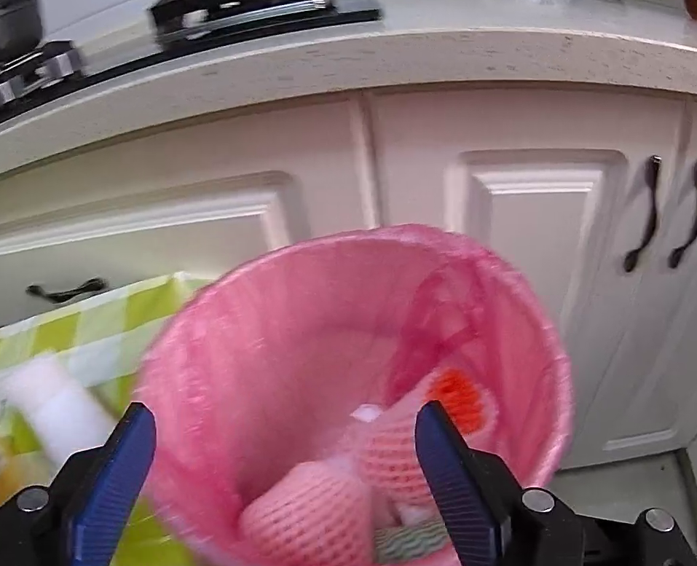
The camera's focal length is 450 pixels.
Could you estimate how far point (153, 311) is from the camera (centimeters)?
38.8 cm.
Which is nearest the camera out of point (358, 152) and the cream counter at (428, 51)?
The cream counter at (428, 51).
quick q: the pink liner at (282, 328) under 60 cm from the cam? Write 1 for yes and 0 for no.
1
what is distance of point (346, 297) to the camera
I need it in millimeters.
342 mm.
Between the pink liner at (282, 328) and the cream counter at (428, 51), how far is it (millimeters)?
228 mm.
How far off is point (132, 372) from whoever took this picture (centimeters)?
33.1 cm.
